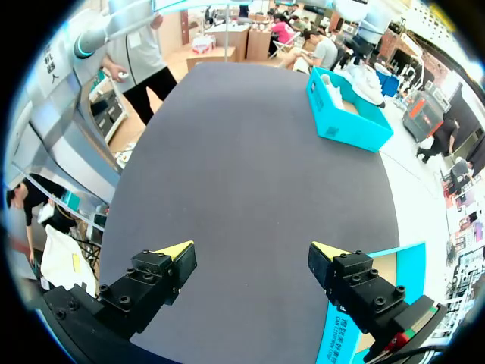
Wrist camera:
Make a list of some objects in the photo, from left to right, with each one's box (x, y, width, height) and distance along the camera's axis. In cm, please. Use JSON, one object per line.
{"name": "blue bin", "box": [307, 67, 86, 85], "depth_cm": 43.9}
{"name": "white shoe", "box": [321, 74, 23, 35], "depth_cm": 52.3}
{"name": "white shoe", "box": [352, 64, 31, 41], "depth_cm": 39.0}

